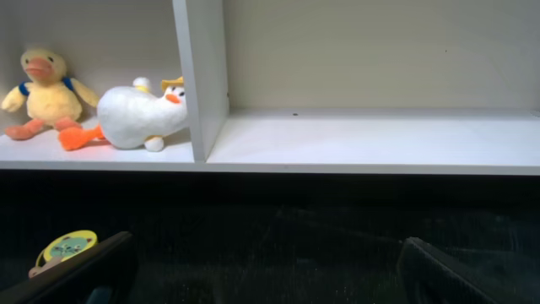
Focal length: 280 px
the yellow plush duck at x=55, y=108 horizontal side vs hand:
Left
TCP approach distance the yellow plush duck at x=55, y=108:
29.8 centimeters
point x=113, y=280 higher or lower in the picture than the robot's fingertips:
Lower
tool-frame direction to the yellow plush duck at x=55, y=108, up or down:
Down
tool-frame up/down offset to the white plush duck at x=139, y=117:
Down 4.3 centimeters
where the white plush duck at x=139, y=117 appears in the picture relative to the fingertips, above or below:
Above
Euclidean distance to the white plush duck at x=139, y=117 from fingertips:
28.6 centimeters
